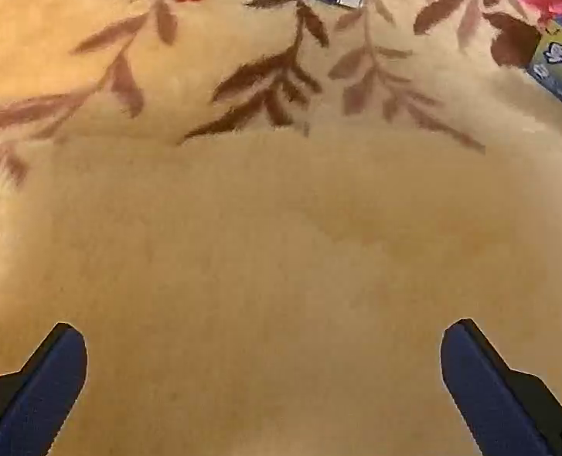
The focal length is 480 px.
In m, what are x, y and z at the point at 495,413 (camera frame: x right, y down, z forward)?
(0.043, 0.037, 0.083)

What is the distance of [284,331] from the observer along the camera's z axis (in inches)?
6.40

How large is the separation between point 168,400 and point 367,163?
0.463ft

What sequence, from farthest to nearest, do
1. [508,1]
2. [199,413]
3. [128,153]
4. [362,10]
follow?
[508,1]
[362,10]
[128,153]
[199,413]

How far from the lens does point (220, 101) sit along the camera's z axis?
0.25 metres

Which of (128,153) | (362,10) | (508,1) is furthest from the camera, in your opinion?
(508,1)

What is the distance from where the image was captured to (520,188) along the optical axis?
228 mm

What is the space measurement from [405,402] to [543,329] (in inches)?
2.93

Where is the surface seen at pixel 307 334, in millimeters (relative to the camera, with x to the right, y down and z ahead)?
(9, 37, 163)

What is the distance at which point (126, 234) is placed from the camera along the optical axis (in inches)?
6.84

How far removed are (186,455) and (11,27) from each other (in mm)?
268

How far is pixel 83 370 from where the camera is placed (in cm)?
10.6

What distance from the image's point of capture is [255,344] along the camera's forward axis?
15.8 centimetres

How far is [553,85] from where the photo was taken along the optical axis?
1.033ft

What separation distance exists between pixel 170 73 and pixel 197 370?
17.4cm

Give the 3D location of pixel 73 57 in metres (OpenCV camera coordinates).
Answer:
(-0.121, -0.099, 0.246)

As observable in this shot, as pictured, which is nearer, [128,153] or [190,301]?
[190,301]

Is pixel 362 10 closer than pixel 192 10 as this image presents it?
No

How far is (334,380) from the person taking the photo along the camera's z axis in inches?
6.15

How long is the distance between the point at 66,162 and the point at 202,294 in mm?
87

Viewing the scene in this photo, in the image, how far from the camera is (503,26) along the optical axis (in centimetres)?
36.8

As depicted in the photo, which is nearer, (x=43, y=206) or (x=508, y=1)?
(x=43, y=206)
